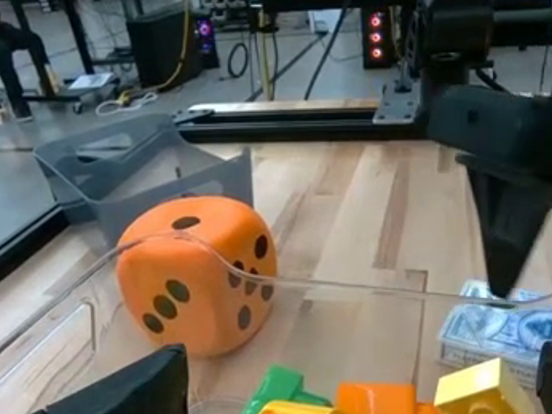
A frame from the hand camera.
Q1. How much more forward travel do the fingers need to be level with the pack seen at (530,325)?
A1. Roughly 187 mm.

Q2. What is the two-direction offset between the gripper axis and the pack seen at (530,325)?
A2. The gripper should go 117 mm right and 80 mm down.

